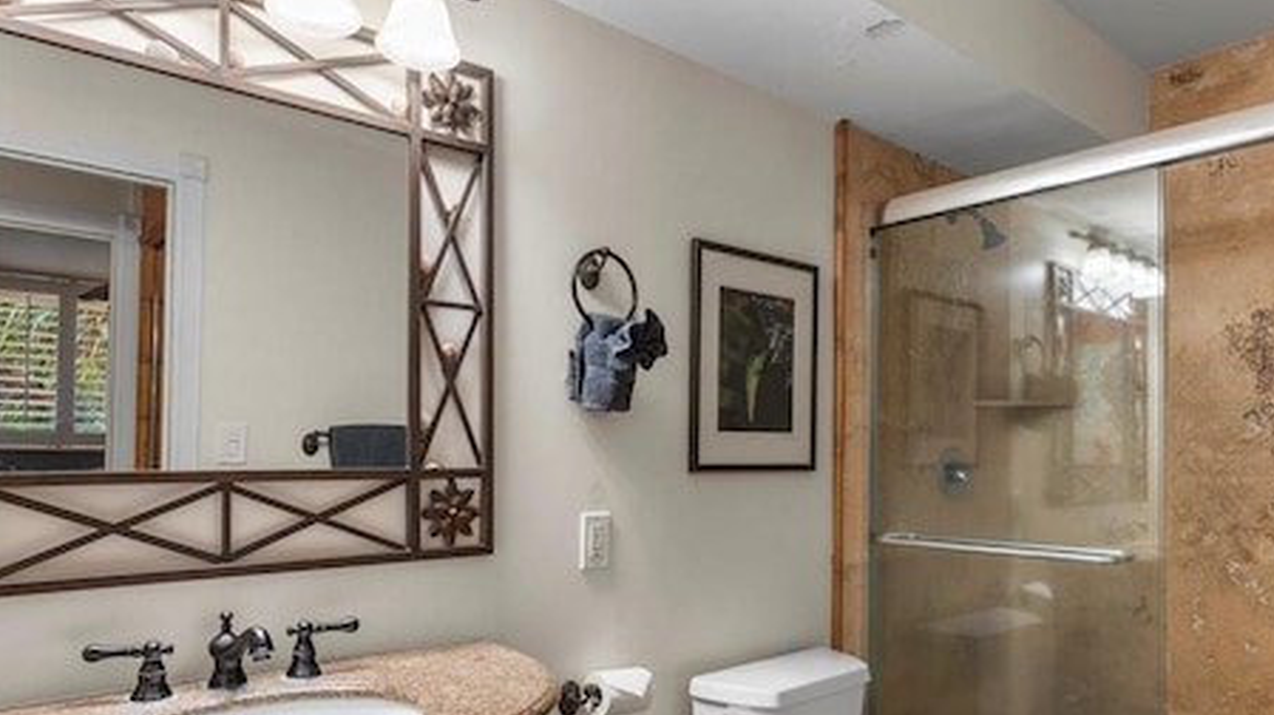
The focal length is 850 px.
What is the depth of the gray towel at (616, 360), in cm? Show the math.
Edge pixels: (607, 313), (607, 413)
Real size ≈ 20.3 cm
Size in pixels = 413 − 313 = 100 px
Depth = focal length × real size / size in pixels = 850 × 20.3 / 100 = 172.6 cm
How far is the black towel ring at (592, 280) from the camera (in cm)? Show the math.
Edge pixels: (589, 249), (589, 320)
Real size ≈ 15.1 cm
Size in pixels = 320 − 249 = 71 px
Depth = focal length × real size / size in pixels = 850 × 15.1 / 71 = 180.8 cm
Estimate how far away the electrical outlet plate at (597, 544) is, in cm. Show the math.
Edge pixels: (595, 510), (594, 571)
Real size ≈ 13.2 cm
Size in pixels = √((595 − 594)² + (571 − 510)²) = 61 px
Depth = focal length × real size / size in pixels = 850 × 13.2 / 61 = 183.9 cm
